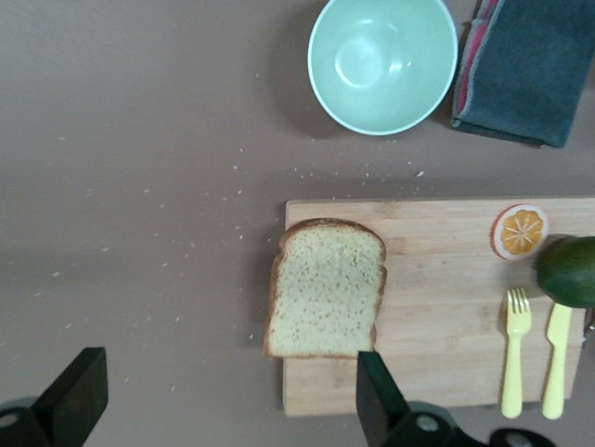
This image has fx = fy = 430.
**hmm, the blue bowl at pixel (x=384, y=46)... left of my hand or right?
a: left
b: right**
b

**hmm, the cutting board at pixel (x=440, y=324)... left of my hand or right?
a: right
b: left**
a

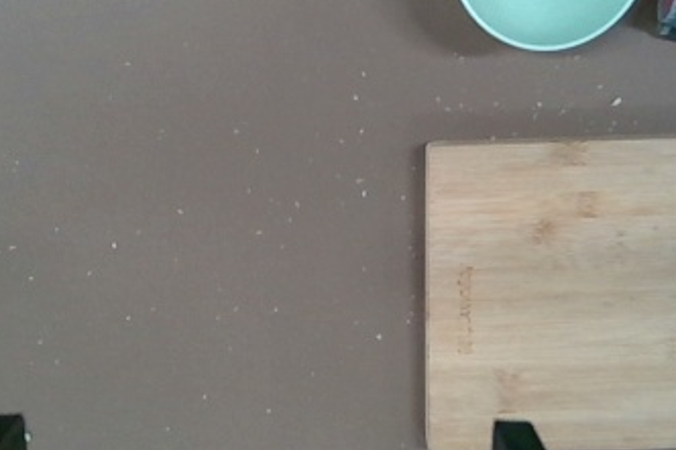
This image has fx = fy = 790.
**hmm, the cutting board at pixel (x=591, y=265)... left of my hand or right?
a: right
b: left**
a

